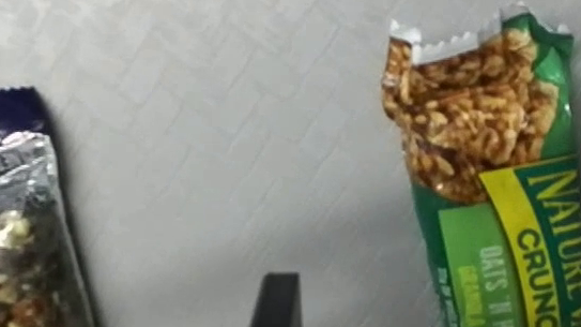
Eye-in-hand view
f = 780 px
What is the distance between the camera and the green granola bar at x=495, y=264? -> The depth is 17.7 centimeters.
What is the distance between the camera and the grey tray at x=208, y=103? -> The depth is 20.9 centimeters.
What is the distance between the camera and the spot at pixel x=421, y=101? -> The depth is 18.0 centimeters.
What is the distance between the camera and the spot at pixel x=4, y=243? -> The depth is 20.6 centimeters.
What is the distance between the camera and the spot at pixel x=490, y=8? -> The depth is 19.4 centimeters.
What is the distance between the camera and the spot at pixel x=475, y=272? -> The depth is 17.8 centimeters.
